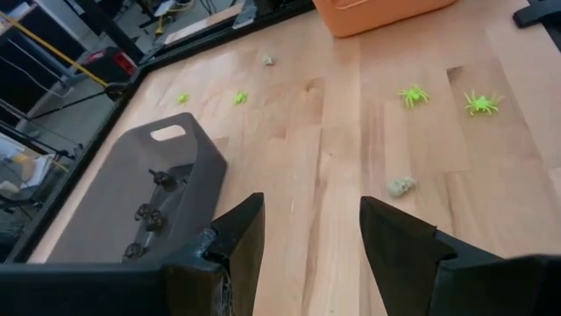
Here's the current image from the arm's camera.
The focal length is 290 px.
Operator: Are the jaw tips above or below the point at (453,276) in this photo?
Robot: Above.
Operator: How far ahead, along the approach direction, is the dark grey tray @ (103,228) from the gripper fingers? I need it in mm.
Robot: 191mm.
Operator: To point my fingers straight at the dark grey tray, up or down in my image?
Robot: Down.
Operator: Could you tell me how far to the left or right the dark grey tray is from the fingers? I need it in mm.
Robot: 225mm left.
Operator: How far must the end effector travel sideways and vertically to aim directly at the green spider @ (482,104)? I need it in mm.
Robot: 176mm right and 14mm up.
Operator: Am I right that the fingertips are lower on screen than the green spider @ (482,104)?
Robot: Yes.
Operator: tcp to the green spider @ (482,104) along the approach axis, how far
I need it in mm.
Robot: 169mm.
